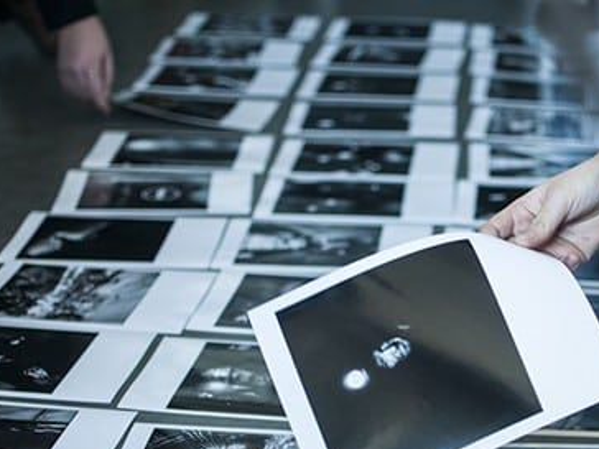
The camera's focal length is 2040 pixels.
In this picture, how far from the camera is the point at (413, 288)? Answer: 1.62 m
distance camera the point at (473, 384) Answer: 1.57 m
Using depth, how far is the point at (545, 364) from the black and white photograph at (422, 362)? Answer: 0.10 m
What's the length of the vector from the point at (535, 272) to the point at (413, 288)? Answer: 0.10 m
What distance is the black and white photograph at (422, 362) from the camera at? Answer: 1.59 m
